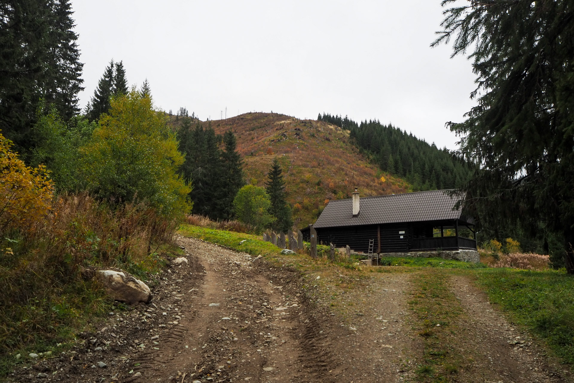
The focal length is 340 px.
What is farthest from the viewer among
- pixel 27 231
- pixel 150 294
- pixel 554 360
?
pixel 150 294

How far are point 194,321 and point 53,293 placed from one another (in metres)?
2.56

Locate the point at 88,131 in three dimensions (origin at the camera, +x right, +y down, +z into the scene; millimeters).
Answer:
(-14471, -4401, 24812)

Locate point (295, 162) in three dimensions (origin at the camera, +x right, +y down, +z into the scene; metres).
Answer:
(1.96, -6.41, 75.44)

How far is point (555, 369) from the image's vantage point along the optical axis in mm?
4805

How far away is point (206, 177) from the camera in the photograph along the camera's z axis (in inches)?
1866

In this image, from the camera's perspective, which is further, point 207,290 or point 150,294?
point 207,290

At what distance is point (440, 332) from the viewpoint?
20.0ft

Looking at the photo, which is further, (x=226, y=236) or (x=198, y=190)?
(x=198, y=190)

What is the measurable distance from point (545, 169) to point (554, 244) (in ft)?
82.2

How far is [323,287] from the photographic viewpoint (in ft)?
30.8

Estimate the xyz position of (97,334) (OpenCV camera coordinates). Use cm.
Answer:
(-299, 226, 537)

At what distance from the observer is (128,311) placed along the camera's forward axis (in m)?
6.54

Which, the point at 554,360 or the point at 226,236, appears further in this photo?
the point at 226,236

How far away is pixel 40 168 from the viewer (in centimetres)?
636

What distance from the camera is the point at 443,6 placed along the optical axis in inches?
237

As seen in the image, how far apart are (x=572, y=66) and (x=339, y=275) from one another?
822 cm

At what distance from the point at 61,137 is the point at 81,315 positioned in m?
15.5

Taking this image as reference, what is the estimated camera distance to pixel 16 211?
5.60m

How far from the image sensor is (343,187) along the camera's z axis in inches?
2623

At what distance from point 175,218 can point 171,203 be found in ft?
11.9

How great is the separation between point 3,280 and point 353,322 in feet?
19.3

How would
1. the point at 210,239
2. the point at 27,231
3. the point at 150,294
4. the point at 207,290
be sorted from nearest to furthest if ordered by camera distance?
1. the point at 27,231
2. the point at 150,294
3. the point at 207,290
4. the point at 210,239
